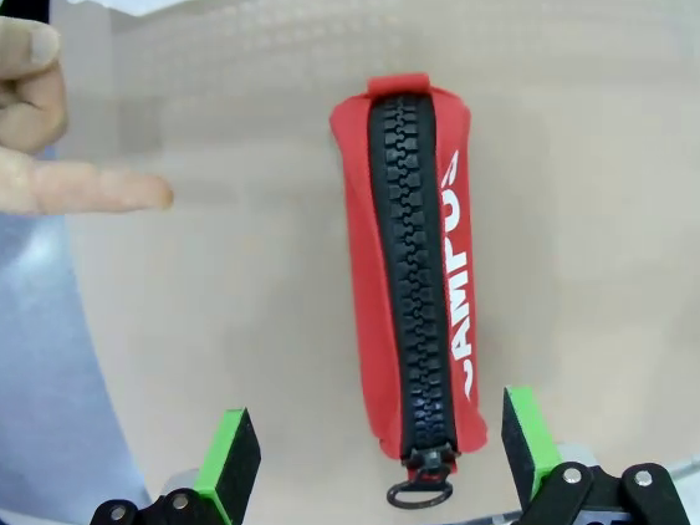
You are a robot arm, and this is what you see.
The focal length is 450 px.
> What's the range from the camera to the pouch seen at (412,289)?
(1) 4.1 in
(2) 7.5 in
(2) 7.5 in
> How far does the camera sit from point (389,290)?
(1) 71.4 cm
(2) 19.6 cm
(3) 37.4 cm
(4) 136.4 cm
(2) 19.6 cm
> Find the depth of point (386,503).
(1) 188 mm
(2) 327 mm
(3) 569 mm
(2) 327 mm
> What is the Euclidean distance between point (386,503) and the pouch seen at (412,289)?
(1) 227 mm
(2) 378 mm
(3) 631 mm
(1) 227 mm
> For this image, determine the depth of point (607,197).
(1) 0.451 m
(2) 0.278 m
(2) 0.278 m
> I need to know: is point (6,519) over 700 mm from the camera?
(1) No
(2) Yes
(2) Yes
